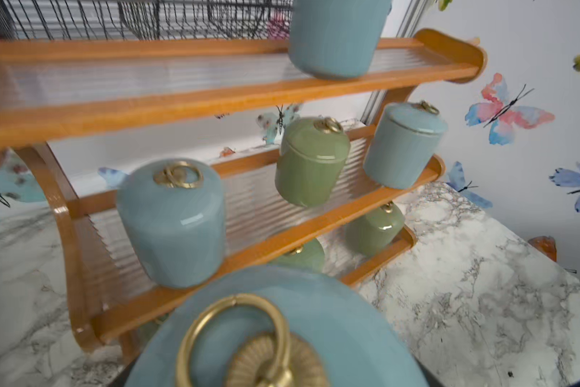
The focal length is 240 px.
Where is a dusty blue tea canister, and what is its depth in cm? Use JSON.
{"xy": [339, 14], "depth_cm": 17.2}
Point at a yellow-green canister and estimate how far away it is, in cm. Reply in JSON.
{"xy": [315, 144], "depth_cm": 24.7}
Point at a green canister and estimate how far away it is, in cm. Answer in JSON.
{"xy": [372, 230], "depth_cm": 38.4}
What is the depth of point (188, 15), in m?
0.358
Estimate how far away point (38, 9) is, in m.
0.264
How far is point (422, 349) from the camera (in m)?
0.366
